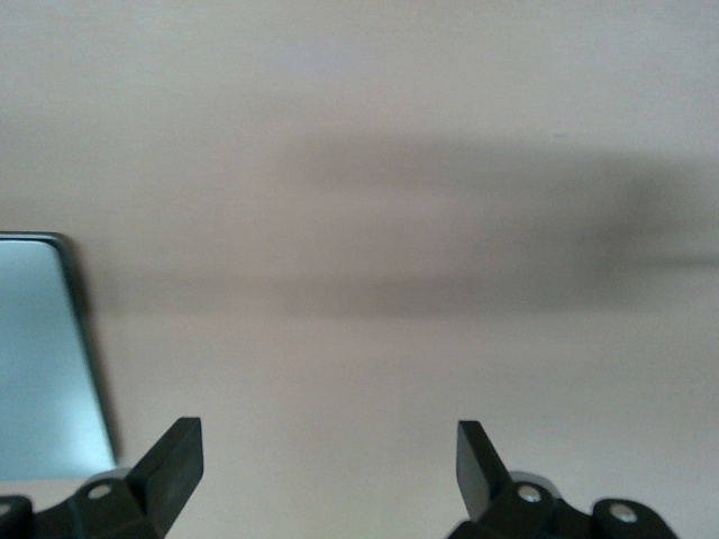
please estimate depth for the spot at <410, 363>
Answer in mm. A rough figure will do. Format: JSON
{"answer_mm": 356}
How do the spot at <530, 403> and the spot at <258, 292> compare, which is closer to the camera? Format: JSON
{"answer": "spot at <258, 292>"}
So how far away from us is the spot at <56, 177> in this picture, in mm? A rough figure will do. Format: JSON
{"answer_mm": 270}
